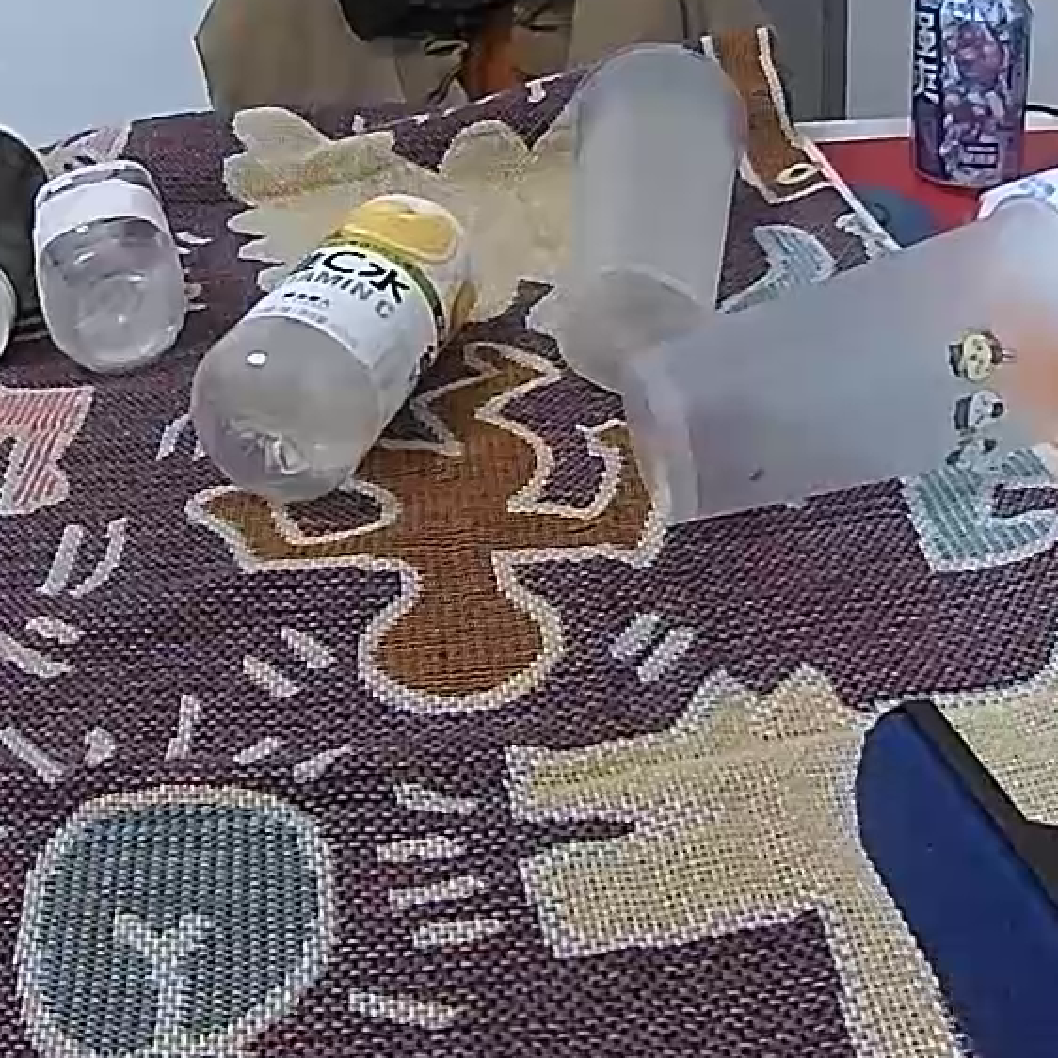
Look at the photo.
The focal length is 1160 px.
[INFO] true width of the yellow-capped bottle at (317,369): 6.0 cm.
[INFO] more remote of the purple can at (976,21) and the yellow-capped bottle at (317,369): The purple can.
